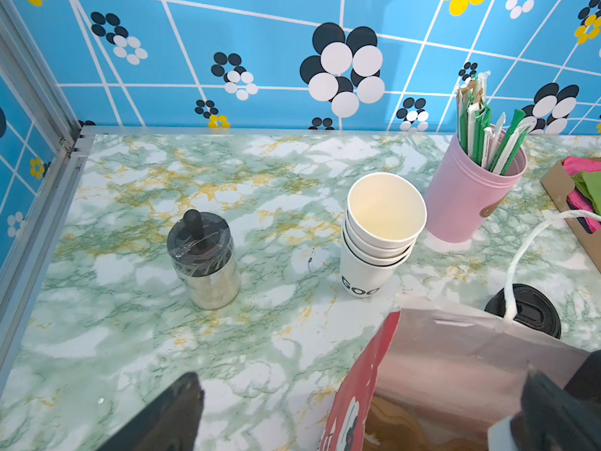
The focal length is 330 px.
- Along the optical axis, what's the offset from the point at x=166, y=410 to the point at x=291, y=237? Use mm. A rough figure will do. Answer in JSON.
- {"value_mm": 416}
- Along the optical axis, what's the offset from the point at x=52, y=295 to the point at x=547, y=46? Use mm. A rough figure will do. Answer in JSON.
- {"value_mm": 83}
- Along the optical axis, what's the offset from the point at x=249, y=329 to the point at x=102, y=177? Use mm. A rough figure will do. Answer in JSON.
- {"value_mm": 116}
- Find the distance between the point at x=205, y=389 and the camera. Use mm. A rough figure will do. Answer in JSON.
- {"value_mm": 401}
